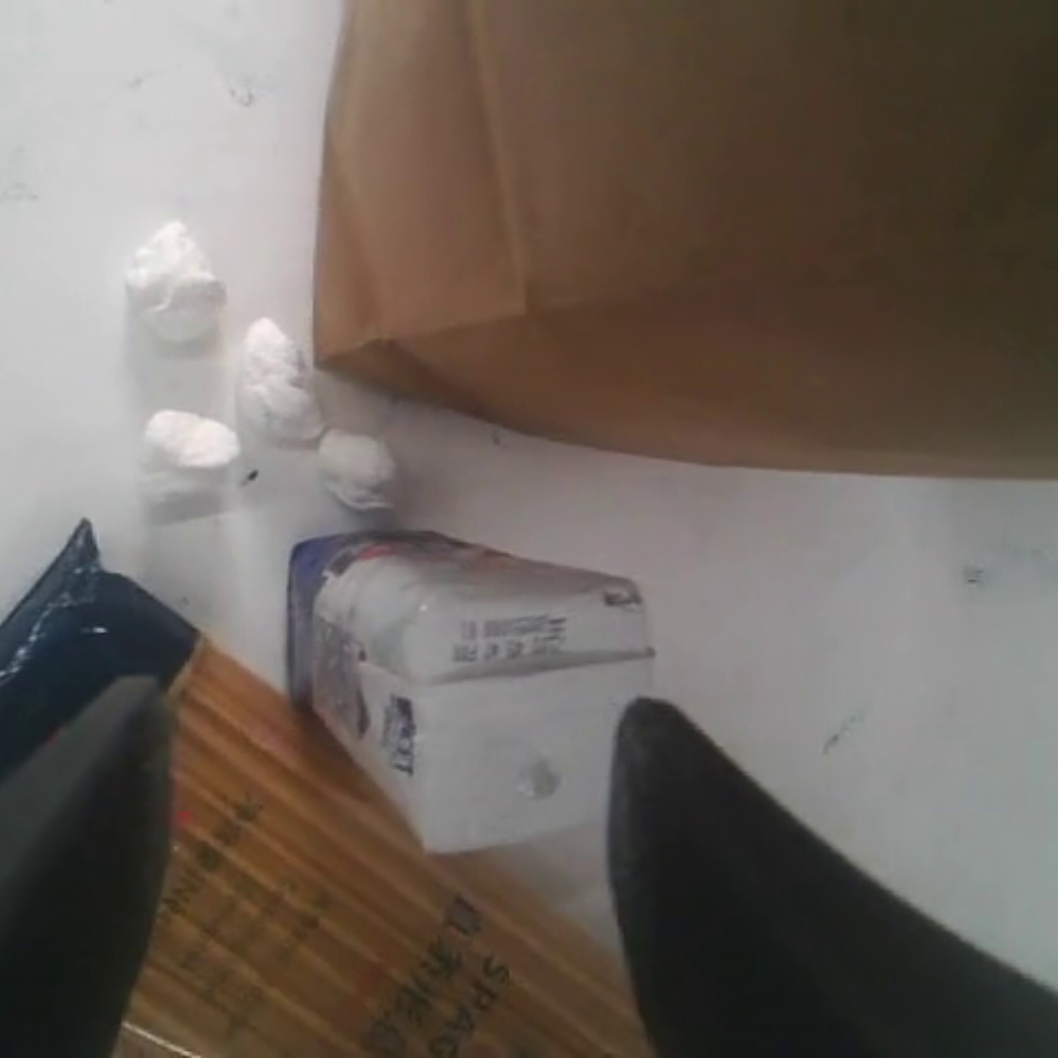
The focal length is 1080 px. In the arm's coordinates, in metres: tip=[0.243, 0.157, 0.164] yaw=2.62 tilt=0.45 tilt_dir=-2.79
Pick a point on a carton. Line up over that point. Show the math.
Carton: pixel (468, 682)
Spot straight below the gripper: (204, 596)
Offset right in the image ≈ 0.024 m
Offset up in the image ≈ 0.000 m
Image right, in the arm's axes = (cos(yaw), sin(yaw)) = (cos(2.62), sin(2.62)) = (-0.867, 0.498)
Image up, in the arm's axes = (-sin(yaw), cos(yaw)) = (-0.498, -0.867)
Move = offset right · image right + offset up · image up = 0.024 · (-0.867, 0.498) + 0.000 · (-0.498, -0.867) = (-0.021, 0.012) m
Goal = tip + move = (0.243, 0.157) + (-0.021, 0.012) = (0.222, 0.169) m
Distance to move = √((-0.021)² + 0.012²) = 0.024 m
Lined up already (within 0.02 m)? 0.024 ≥ 0.02, so no
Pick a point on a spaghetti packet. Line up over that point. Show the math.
Spaghetti packet: pixel (338, 929)
Spot straight below the gripper: (204, 596)
Offset right in the image ≈ 0.028 m
Offset up in the image ≈ -0.074 m
Image right, in the arm's axes = (cos(yaw), sin(yaw)) = (cos(2.62), sin(2.62)) = (-0.867, 0.498)
Image up, in the arm's axes = (-sin(yaw), cos(yaw)) = (-0.498, -0.867)
Move = offset right · image right + offset up · image up = 0.028 · (-0.867, 0.498) + (-0.074) · (-0.498, -0.867) = (0.013, 0.078) m
Goal = tip + move = (0.243, 0.157) + (0.013, 0.078) = (0.256, 0.235) m
Distance to move = √(0.013² + 0.078²) = 0.079 m
Lined up already (within 0.02 m)? 0.079 ≥ 0.02, so no
